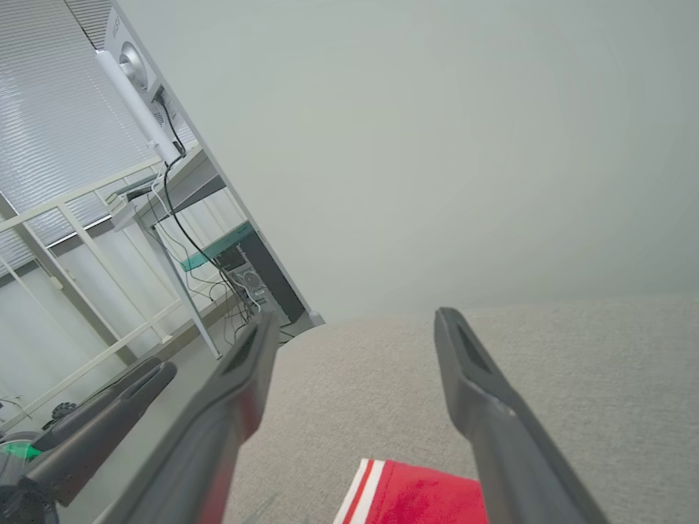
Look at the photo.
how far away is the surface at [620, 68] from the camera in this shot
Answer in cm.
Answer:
roughly 44.9 centimetres
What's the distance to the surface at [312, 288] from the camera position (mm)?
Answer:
roughly 1029 millimetres
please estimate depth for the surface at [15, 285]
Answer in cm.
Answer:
roughly 196.8 centimetres
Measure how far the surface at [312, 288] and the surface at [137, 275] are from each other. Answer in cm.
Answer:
roughly 178.1 centimetres
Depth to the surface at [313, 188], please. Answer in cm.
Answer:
roughly 84.0 centimetres
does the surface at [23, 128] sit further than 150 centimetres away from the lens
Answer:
yes
